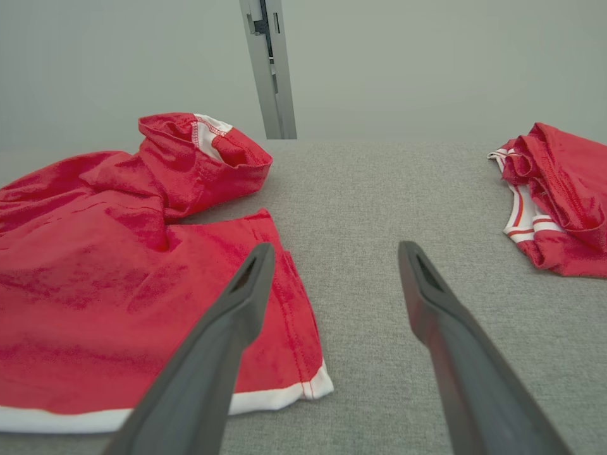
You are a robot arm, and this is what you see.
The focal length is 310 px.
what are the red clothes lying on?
a grey, fabric-like surface

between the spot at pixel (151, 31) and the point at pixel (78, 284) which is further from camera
The spot at pixel (151, 31)

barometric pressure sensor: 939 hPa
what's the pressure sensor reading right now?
939 hPa

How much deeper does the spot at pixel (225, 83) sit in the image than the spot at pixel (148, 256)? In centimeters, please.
49.1cm

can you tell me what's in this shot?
two red garments with white trim lie on a grey fabric-like surface in front of a plain pale wall, with two dark gripper fingers reaching in from the bottom.

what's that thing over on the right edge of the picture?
it's a crumpled piece of red clothing with white striped trim.

